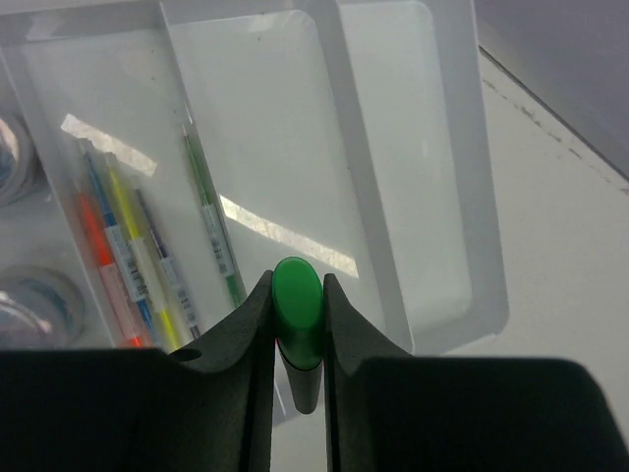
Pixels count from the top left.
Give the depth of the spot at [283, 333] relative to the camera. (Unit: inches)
approximately 4.8 inches

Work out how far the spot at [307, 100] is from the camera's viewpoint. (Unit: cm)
approximately 27.0 centimetres

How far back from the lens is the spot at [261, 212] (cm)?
approximately 26.6 centimetres

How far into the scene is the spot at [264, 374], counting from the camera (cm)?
approximately 10.8 centimetres

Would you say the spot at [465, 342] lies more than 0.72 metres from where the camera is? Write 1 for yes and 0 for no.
0

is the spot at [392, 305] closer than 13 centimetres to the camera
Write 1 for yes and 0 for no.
0

